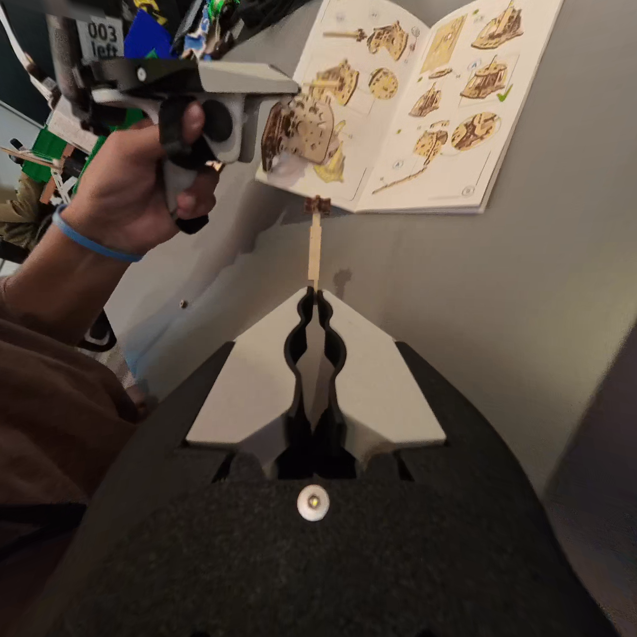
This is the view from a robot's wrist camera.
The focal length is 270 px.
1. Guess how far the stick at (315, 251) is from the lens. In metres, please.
Close to 0.147 m.
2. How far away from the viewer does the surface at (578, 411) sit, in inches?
Depth: 4.2 in.
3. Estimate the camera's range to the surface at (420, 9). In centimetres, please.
Roughly 23.4 cm from the viewpoint.
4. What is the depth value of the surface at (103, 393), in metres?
It's roughly 0.266 m from the lens.
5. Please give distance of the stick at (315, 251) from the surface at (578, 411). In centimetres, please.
That's roughly 13.6 cm.
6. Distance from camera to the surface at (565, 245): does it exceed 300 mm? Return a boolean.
False
